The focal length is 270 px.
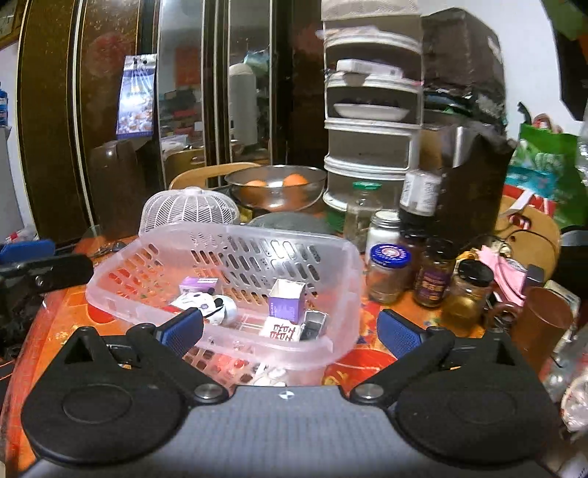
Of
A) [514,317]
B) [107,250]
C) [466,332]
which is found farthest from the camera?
[107,250]

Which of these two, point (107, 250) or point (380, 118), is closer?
point (380, 118)

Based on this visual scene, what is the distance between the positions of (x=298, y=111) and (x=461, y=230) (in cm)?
108.2

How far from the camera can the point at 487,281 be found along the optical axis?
0.954 ft

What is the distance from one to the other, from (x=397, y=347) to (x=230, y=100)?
4.196 ft

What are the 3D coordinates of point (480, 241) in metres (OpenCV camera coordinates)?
(0.373, -0.008, 0.448)

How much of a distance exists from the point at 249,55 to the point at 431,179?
108.6cm

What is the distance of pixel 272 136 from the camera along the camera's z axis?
49.52 inches

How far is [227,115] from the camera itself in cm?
114.2

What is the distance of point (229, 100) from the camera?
111.1 centimetres

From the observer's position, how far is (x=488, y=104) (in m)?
0.717

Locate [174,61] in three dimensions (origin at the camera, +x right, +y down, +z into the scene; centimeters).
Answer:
(-50.7, -79.9, 91.2)

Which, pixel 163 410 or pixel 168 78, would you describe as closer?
pixel 163 410

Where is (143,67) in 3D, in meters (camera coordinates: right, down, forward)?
(-0.620, -0.746, 0.845)

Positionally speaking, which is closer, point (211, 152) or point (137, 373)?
point (137, 373)

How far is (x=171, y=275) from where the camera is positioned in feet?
1.281

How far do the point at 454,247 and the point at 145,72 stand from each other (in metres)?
1.228

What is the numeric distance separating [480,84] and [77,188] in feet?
5.536

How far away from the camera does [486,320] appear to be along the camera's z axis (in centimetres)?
29.8

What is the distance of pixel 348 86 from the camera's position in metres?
0.511

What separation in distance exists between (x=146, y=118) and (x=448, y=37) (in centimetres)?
121.6

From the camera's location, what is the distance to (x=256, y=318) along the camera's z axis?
383 mm

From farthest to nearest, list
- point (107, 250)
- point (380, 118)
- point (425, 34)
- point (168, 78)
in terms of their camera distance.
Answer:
point (168, 78), point (425, 34), point (107, 250), point (380, 118)
